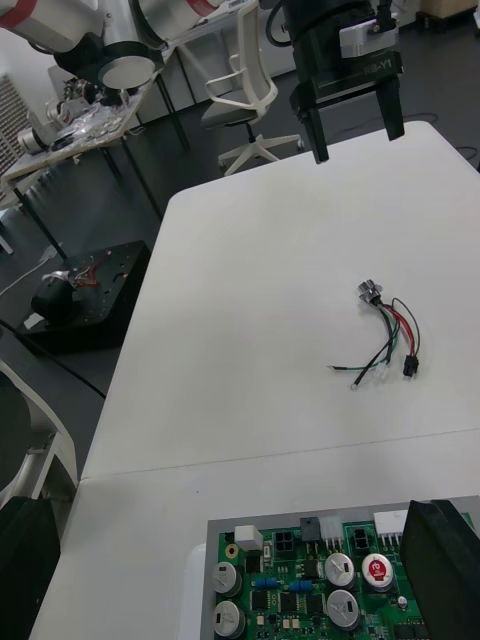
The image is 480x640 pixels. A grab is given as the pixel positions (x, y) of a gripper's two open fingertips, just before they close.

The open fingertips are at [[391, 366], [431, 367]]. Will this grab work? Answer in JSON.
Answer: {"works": true}

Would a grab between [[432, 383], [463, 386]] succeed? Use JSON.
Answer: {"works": false, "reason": "misses"}

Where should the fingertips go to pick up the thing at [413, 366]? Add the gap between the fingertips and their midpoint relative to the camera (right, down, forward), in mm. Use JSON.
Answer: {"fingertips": [[396, 367], [427, 370]], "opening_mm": 37, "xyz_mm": [226, 62, 501]}

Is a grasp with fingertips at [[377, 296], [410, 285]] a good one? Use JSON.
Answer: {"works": false, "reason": "finger_hits_object"}

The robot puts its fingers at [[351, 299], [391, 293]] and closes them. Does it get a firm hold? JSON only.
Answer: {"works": true}

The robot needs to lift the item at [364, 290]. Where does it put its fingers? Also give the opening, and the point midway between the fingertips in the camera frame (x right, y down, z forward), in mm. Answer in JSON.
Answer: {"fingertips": [[347, 305], [397, 290]], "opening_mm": 78, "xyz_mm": [213, -36, 607]}

